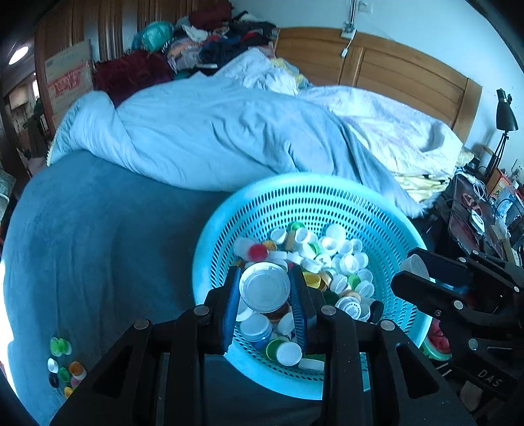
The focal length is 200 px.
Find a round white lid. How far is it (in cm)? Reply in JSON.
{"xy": [264, 287], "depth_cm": 10.9}
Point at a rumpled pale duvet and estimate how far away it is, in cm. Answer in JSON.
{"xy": [213, 138], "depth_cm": 53.7}
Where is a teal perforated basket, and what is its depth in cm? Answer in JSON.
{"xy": [295, 193], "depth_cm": 36.9}
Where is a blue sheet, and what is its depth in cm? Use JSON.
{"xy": [98, 246], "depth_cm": 35.1}
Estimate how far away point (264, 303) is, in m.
0.105
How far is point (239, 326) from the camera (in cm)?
23.4
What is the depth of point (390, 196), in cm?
40.3
